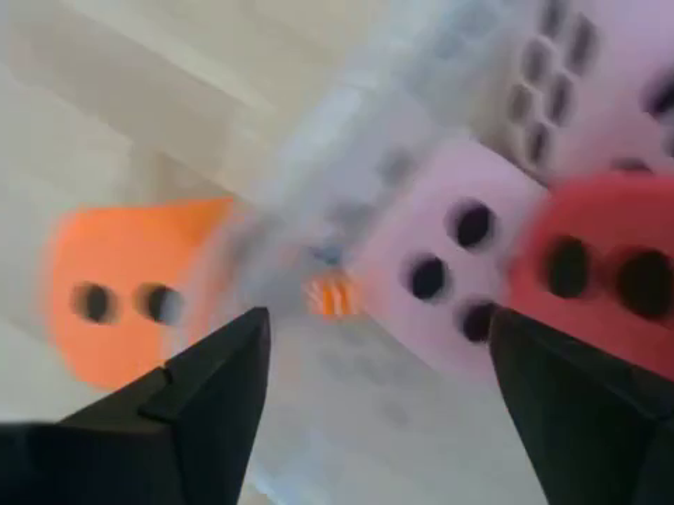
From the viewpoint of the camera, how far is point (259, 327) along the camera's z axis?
0.093 meters

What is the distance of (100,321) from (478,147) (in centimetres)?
16.5

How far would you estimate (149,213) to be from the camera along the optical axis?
0.183 meters

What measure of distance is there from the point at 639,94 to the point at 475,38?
0.116 metres

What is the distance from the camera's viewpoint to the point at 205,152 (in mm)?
256

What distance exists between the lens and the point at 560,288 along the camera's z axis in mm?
121

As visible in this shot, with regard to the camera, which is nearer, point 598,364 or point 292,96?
point 598,364

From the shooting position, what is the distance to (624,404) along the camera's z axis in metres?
0.063

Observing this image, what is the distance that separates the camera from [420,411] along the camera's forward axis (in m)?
0.258

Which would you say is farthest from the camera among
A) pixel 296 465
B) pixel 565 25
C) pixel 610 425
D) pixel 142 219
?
pixel 296 465

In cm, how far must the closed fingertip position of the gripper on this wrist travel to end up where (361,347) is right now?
15.3

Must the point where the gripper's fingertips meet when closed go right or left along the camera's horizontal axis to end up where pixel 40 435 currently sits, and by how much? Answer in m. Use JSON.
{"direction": "left", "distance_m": 0.036}

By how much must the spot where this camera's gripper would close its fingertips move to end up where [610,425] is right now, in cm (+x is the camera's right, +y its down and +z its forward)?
(2.8, 0.7, -4.3)

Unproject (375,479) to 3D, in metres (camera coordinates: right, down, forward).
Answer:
(0.023, 0.132, 0.265)

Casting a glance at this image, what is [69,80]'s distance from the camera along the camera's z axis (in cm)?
26.1

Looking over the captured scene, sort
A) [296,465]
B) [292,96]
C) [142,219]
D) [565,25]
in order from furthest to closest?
[296,465] → [292,96] → [142,219] → [565,25]

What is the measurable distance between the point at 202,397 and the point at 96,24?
0.266 meters

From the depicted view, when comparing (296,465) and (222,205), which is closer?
(222,205)

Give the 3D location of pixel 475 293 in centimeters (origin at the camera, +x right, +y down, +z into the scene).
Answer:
(5.1, 1.5, 16.7)

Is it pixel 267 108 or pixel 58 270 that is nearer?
pixel 58 270

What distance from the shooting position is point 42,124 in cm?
26.5

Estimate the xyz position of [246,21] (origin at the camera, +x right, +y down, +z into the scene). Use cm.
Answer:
(-4.9, -12.5, 24.6)

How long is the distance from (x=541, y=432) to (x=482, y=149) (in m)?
0.113

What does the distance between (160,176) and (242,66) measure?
0.251 ft

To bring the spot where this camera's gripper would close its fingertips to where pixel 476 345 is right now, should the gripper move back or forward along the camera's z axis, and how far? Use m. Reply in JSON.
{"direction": "forward", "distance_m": 0.060}

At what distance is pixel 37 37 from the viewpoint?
0.853 feet

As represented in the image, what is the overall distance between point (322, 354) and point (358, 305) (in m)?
0.087
